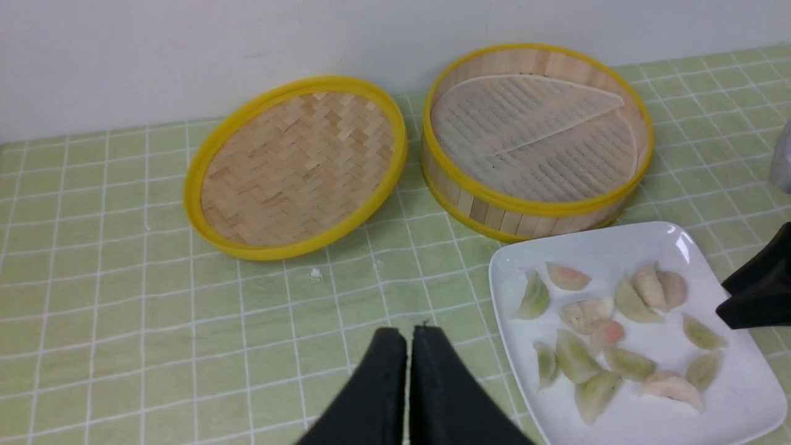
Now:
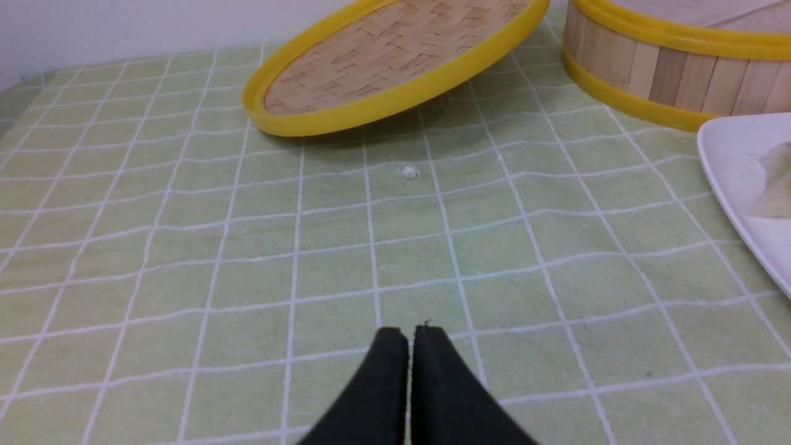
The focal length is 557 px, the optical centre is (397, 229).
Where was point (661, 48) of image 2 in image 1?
[474, 196]
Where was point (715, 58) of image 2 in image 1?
[504, 210]
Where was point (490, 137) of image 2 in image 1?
[369, 243]
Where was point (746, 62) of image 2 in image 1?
[521, 214]
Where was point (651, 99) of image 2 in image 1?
[470, 217]
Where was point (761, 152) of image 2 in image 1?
[527, 267]
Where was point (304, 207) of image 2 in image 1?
[245, 309]
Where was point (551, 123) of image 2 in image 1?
[409, 228]
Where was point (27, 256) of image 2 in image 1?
[53, 359]
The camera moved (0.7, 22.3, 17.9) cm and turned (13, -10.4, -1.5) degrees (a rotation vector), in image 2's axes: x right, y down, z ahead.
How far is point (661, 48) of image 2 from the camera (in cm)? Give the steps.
In image 1: (474, 196)
Lens distortion: small
With the camera's turn undone = (474, 196) rotated by (-13, 10.4, 1.5) degrees = (582, 329)
Parallax in y = 329 - 48 = 281 px
Pixels from centre = 329 - 229 = 100 px
Depth = (focal length * move down - pixels from centre * move ahead) / parallax = (557 * 22.3 - 100 * 17.9) / 281 = (12421.1 - 1790) / 281 = 10631.1 / 281 = 37.8 cm
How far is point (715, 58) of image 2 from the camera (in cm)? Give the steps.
In image 1: (504, 210)
Lens distortion: small
With the camera's turn undone = (504, 210) rotated by (-13, 10.4, 1.5) degrees = (616, 345)
Parallax in y = 345 - 58 = 287 px
Pixels from centre = 345 - 229 = 116 px
Depth = (focal length * move down - pixels from centre * move ahead) / parallax = (557 * 22.3 - 116 * 17.9) / 287 = (12421.1 - 2076.4) / 287 = 10344.7 / 287 = 36.0 cm
